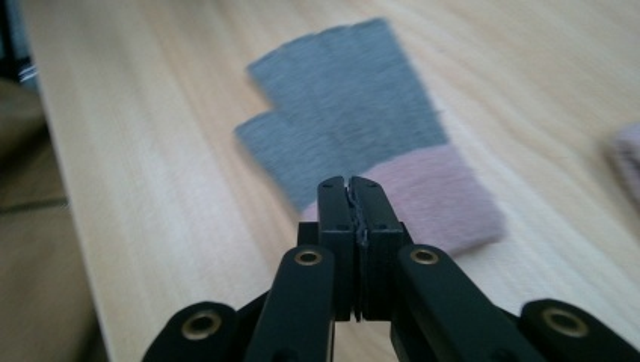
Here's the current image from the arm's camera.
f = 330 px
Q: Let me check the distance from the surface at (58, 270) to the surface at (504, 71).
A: 27 cm
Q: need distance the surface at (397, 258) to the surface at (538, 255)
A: 12 cm
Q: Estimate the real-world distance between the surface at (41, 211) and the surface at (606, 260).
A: 29 cm
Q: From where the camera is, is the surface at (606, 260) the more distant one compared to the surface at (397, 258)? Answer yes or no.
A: yes
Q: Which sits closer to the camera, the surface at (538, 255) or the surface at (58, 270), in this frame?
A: the surface at (538, 255)
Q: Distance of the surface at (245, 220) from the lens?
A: 17 cm
